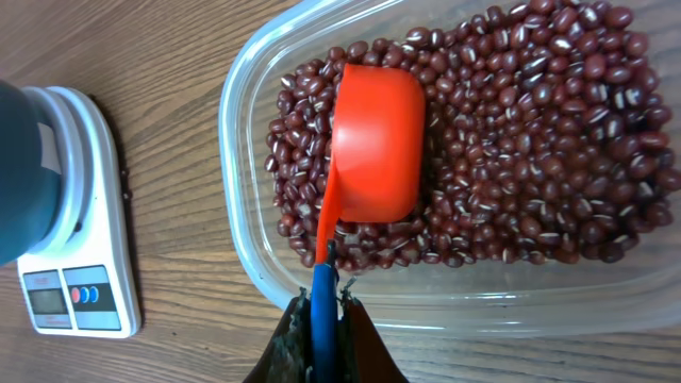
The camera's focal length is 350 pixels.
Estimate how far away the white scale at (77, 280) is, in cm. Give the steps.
Real span: about 21.0 cm
Opposite edges: (49, 88), (85, 336)
Span in pixels = sqrt((85 - 49)^2 + (336 - 88)^2) = 251 px
Distance = focal length * real span / span in pixels = 350 * 21.0 / 251 = 29.3 cm
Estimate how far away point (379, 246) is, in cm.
14.0
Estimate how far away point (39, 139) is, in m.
0.243
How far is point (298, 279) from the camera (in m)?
0.138
